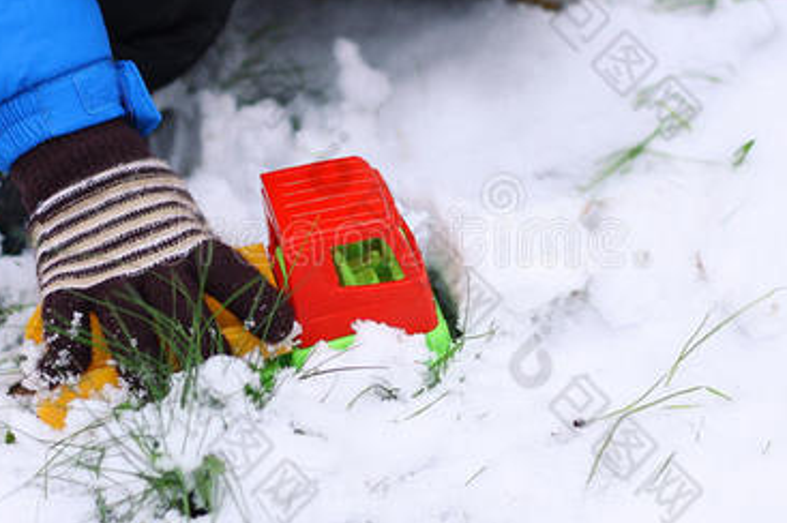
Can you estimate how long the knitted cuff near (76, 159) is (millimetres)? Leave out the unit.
65
